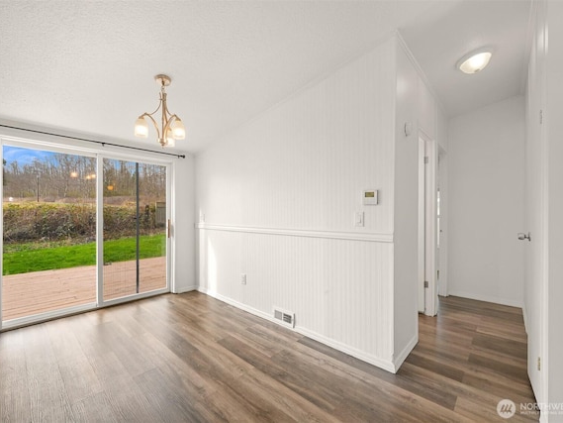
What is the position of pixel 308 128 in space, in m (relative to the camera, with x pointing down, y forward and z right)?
(-0.85, 2.59, 0.27)

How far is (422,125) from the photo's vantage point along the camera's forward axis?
2.77 metres

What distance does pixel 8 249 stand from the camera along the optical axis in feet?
9.31

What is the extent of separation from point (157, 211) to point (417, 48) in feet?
12.9

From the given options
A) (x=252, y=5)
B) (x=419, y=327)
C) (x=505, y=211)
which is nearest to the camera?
(x=252, y=5)

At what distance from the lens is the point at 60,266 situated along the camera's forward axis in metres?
3.18

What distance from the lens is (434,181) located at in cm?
322

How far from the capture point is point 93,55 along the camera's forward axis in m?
1.84

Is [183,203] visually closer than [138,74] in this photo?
No

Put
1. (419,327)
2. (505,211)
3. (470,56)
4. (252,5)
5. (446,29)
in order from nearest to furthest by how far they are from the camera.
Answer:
(252,5), (446,29), (470,56), (419,327), (505,211)

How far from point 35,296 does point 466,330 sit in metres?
5.06

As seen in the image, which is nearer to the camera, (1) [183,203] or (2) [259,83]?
(2) [259,83]

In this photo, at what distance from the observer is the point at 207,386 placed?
1.83m

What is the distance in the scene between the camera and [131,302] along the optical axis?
362cm

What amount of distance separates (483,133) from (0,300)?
21.0 feet

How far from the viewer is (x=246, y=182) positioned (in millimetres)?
3305

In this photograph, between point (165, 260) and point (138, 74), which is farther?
point (165, 260)

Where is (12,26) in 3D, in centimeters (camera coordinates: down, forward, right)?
(-117, 151, -170)

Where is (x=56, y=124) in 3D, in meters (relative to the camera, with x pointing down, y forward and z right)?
(-1.04, 2.89, -2.69)

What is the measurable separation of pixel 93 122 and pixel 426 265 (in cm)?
438

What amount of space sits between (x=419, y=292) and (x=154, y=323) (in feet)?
10.7

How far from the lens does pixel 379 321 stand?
2086 millimetres

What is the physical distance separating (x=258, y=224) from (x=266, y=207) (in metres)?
0.26
